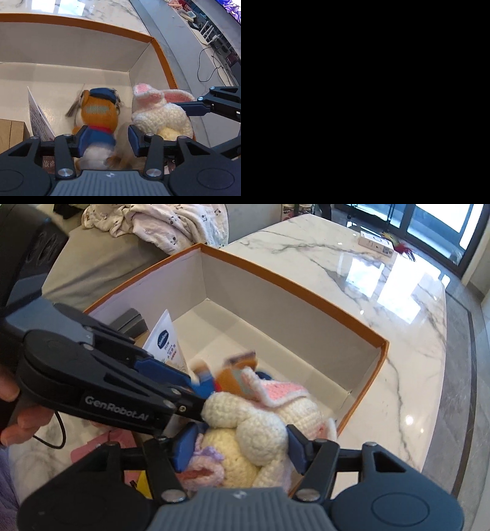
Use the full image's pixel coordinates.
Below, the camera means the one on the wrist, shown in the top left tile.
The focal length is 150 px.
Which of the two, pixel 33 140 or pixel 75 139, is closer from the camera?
pixel 33 140

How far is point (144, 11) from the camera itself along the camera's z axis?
1.65 metres

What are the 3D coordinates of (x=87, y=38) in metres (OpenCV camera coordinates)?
(-0.054, -0.098, 0.231)

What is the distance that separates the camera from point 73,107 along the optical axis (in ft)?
0.81

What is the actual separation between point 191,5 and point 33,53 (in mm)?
1771

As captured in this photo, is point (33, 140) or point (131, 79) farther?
point (131, 79)

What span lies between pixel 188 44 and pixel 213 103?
48.19 inches

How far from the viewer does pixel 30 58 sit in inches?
9.30

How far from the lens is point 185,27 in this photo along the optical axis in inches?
46.45

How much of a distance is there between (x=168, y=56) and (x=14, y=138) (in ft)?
4.39

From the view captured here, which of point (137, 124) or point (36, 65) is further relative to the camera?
point (36, 65)

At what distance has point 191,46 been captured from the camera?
1149 millimetres

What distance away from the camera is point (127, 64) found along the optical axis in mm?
321

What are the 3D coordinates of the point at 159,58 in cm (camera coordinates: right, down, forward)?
(7.1, -7.1, 26.2)

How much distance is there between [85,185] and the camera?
5.2 cm

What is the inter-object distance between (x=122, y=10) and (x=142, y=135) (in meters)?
0.56

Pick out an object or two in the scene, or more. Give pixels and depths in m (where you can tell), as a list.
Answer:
- leaflet (37,117)
- marble table (77,2): 0.427 m
- box (73,53): 0.255 m
- bunny (162,115): 0.163 m
- brown carton (7,137): 0.134 m

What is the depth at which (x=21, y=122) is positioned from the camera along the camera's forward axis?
15.1 cm
